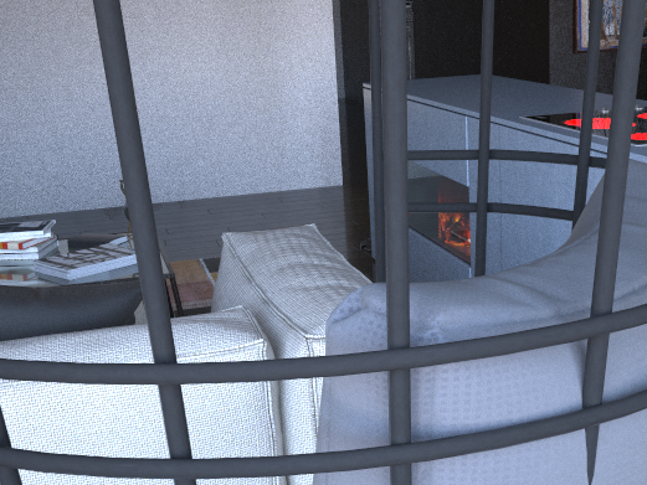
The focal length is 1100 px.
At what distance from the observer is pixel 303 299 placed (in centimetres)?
227

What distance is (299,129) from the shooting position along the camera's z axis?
728 cm

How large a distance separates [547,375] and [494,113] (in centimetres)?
314

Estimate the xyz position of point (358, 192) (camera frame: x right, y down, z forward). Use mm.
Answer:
(225, -317, 7102)

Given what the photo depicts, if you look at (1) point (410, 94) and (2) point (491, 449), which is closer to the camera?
(2) point (491, 449)

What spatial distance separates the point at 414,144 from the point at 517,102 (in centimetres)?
60

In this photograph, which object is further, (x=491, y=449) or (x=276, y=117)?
(x=276, y=117)

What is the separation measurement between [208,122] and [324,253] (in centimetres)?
457

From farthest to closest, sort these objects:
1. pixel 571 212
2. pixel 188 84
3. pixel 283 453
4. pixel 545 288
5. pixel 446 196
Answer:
pixel 188 84
pixel 446 196
pixel 283 453
pixel 571 212
pixel 545 288

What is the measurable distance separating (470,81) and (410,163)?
580 mm

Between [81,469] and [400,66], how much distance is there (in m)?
0.27

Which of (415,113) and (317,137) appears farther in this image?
(317,137)

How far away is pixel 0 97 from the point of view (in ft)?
22.4

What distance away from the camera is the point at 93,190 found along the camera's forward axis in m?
7.06

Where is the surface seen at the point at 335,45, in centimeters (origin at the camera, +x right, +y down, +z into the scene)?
(15, -232, 1318)

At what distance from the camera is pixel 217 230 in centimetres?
622

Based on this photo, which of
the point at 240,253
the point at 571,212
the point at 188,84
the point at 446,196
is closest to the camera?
the point at 571,212

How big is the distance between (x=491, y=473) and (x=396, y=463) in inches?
2.5

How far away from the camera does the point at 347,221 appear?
6247mm

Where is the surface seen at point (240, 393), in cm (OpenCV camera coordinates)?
(-15, 28, 204)

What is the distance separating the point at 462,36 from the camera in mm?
9195

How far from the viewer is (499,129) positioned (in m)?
3.54

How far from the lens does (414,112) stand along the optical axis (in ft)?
14.5
